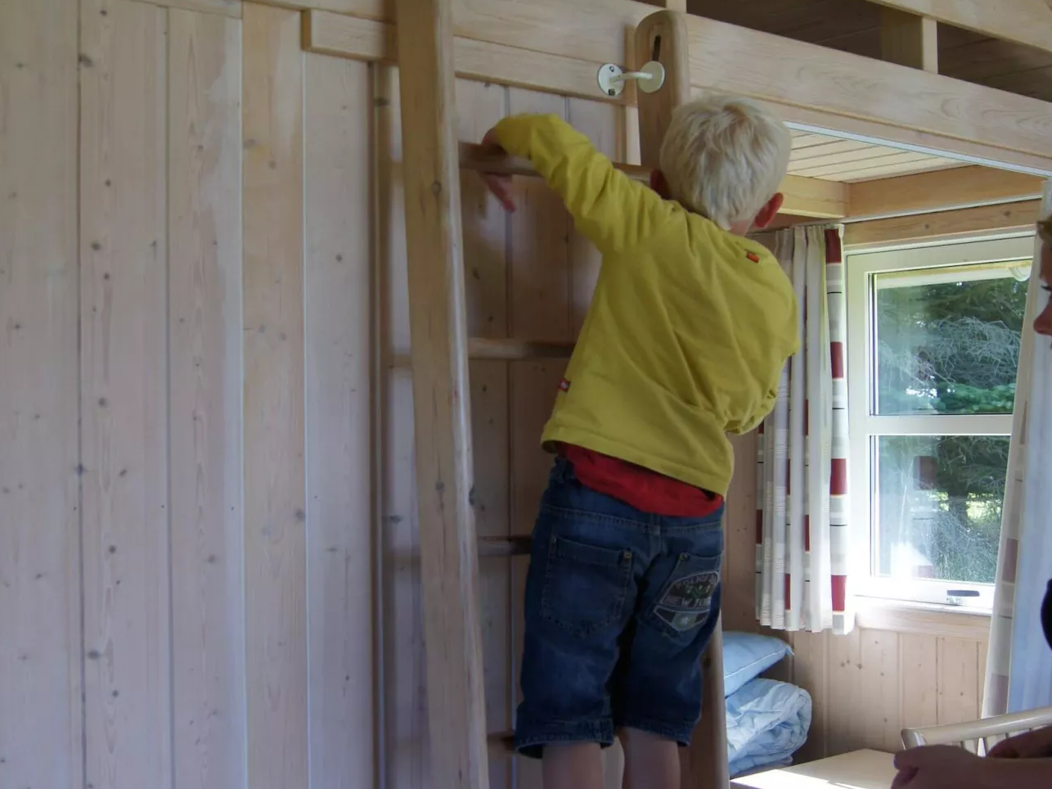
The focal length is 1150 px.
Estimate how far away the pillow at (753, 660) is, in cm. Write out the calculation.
Endpoints: (722, 652), (792, 653)
True size ≈ 27.5 cm
Size in the image = √((792 − 722)² + (653 − 652)²) = 70 px
Distance = focal length × true size ÷ size in the image = 1150 × 27.5 ÷ 70 = 451.8 cm
